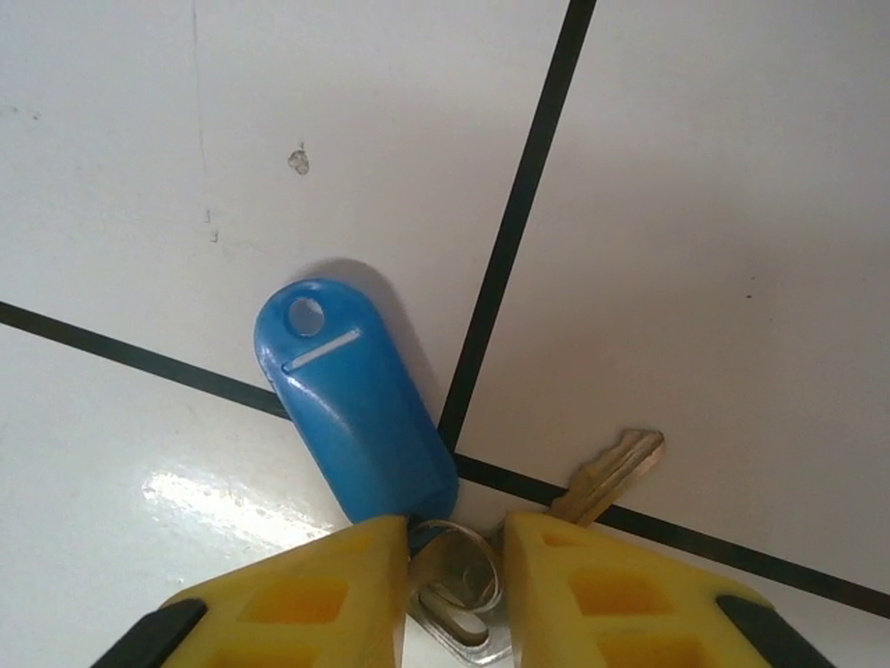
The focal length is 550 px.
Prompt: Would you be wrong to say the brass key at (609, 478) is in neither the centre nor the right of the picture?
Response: yes

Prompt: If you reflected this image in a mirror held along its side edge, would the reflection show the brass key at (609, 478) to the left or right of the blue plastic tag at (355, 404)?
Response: left

